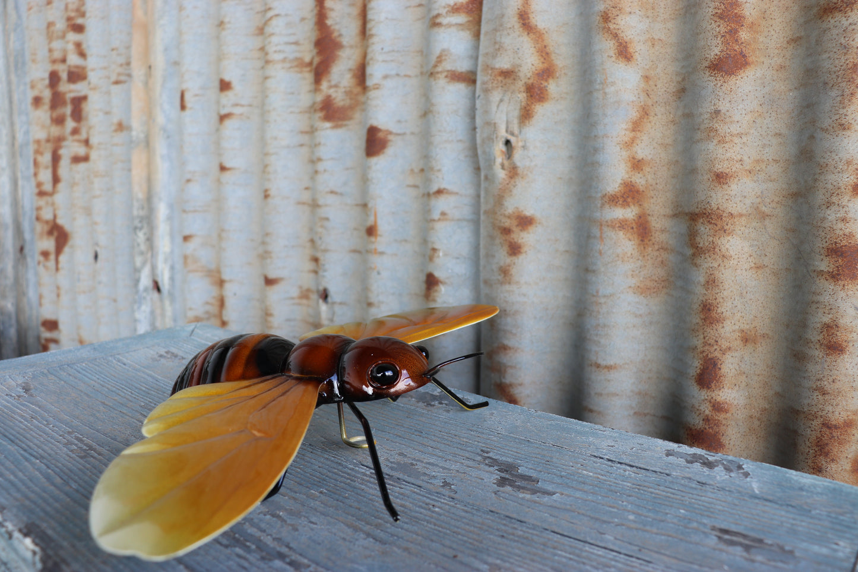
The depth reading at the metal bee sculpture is 35.1 cm.
